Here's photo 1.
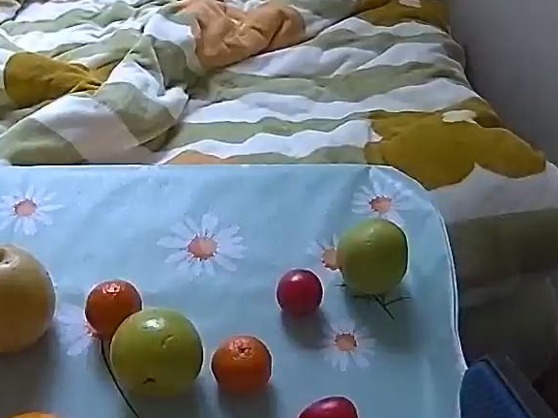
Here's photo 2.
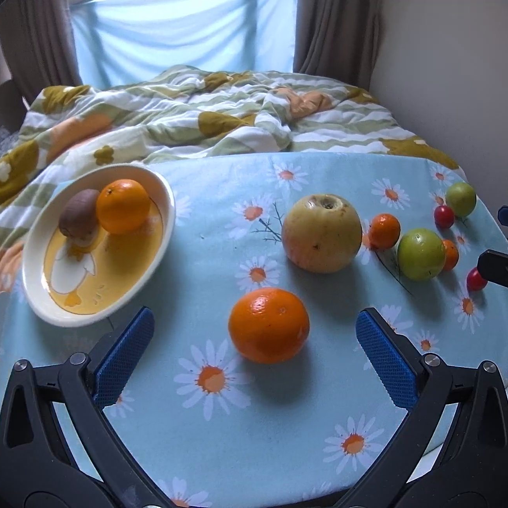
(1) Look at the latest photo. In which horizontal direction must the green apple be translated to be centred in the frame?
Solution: left
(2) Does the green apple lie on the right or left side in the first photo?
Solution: left
